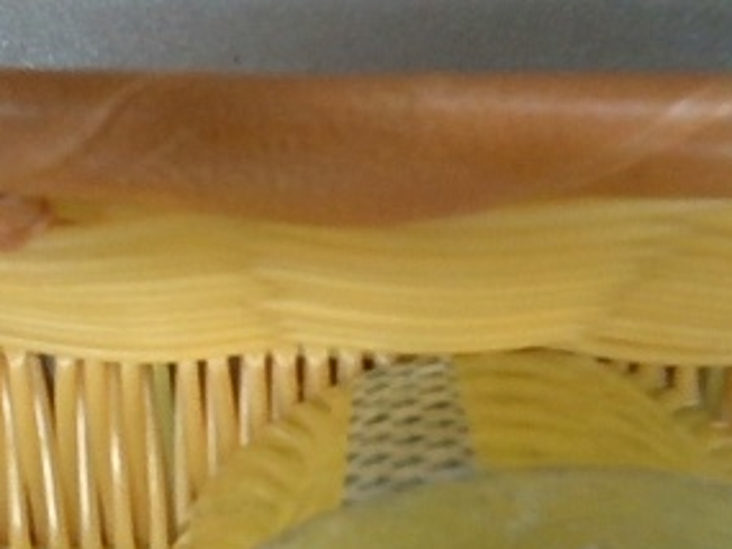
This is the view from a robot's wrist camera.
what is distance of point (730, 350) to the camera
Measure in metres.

It's 0.145 metres away.

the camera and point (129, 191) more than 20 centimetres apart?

no

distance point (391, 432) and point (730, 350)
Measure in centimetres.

Looks like 5.5 centimetres.

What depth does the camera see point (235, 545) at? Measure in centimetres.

Roughly 11.1 centimetres.

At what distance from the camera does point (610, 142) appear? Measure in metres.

0.089 metres, roughly.

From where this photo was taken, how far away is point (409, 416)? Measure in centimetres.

Looks like 12.6 centimetres.

